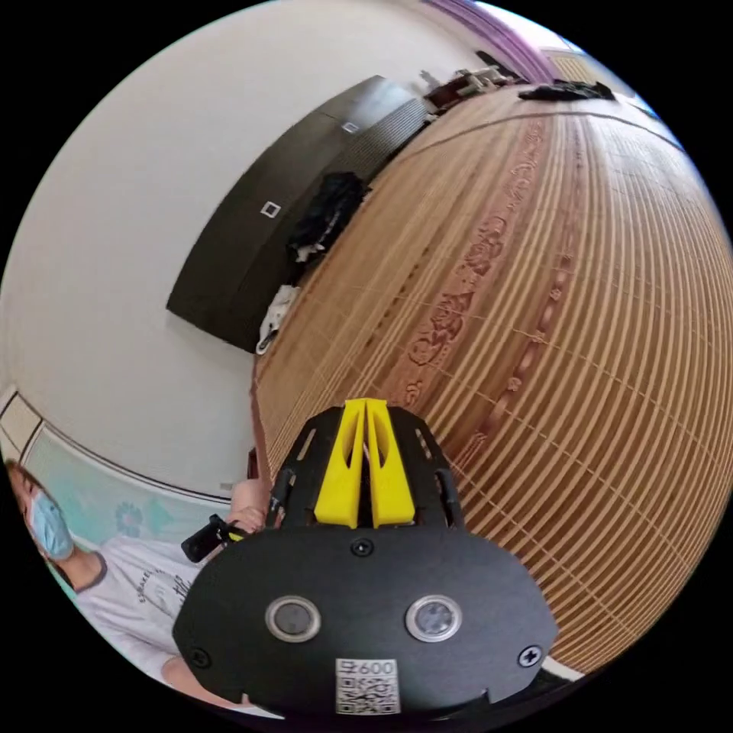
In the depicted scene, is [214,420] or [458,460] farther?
[214,420]

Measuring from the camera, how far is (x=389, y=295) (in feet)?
1.379

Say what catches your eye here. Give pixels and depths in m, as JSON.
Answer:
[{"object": "cabinet", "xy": [252, 244], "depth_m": 1.165}, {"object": "mat", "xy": [550, 321], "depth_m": 0.177}]

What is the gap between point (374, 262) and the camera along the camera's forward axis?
0.525 m

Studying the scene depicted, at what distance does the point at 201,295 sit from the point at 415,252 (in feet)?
4.917

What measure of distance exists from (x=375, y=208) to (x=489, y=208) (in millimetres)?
604

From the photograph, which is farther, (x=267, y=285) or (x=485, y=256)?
(x=267, y=285)

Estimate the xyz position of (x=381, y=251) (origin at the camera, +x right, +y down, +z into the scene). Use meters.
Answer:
(0.040, -0.337, 0.521)

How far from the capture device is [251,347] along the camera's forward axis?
146.5 centimetres

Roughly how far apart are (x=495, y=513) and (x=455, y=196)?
58.5cm

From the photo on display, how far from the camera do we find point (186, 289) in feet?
3.648

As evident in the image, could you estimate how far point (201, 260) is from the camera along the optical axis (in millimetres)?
1075

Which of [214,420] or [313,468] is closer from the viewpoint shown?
[313,468]

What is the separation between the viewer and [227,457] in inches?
75.26

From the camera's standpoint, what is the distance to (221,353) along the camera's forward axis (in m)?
1.485

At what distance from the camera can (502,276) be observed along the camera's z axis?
0.237 m

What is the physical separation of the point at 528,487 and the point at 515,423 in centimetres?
6.4

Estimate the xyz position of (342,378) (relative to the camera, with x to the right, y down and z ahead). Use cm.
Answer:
(-4.9, 0.2, 43.4)
